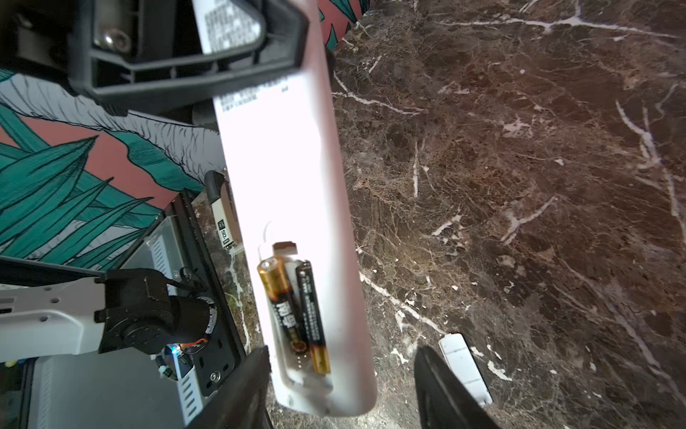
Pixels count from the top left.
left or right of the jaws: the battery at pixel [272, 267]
Left.

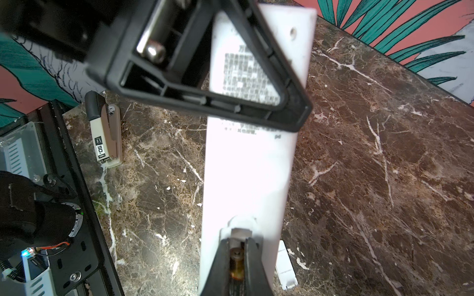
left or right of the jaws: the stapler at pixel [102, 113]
Left.

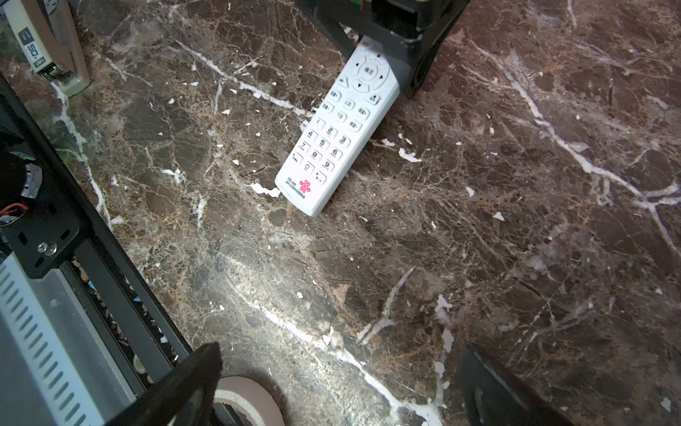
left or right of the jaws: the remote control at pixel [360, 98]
Right.

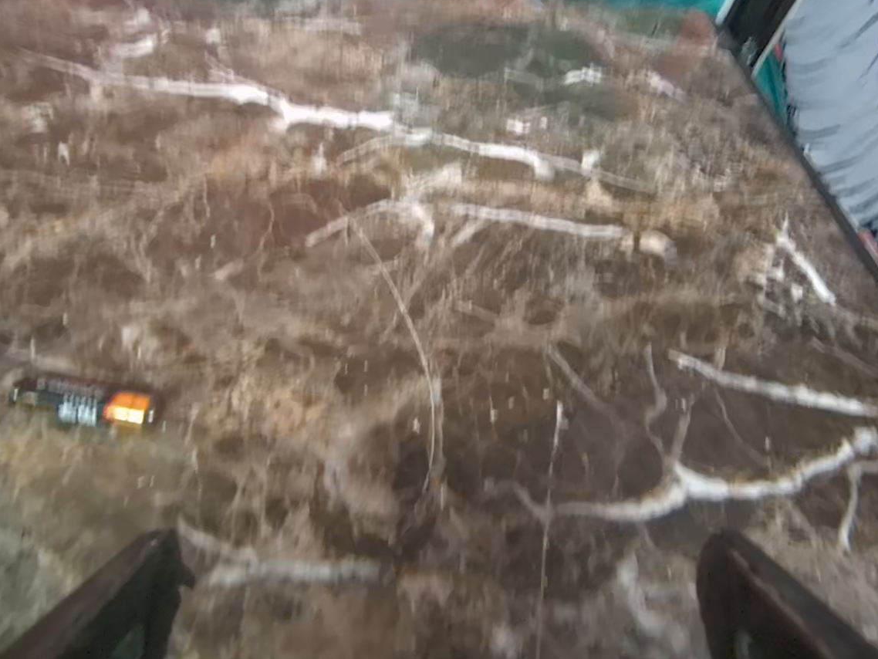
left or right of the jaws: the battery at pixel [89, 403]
Left.

